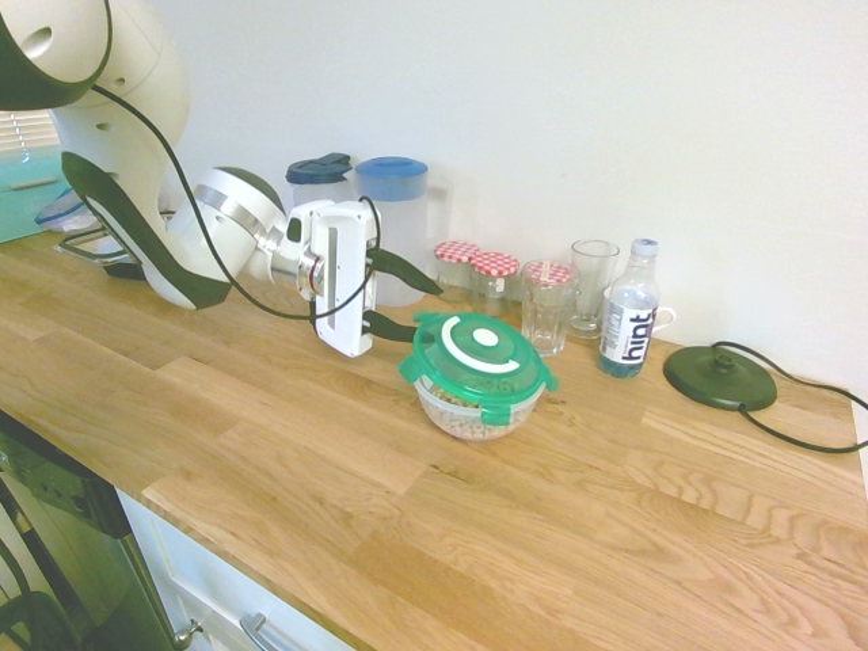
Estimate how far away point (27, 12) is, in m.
0.242
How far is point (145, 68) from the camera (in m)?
0.401
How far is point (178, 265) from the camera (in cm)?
56.2
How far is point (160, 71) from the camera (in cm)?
41.3
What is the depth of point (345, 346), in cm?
70.8
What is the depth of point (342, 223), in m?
0.627
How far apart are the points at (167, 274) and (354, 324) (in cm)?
22.4
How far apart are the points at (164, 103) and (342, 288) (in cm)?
29.1
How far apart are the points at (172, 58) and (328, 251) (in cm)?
27.4
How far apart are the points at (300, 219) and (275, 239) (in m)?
0.060
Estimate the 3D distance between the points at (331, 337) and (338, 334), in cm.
1.4
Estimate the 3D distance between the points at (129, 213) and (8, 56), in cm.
24.6
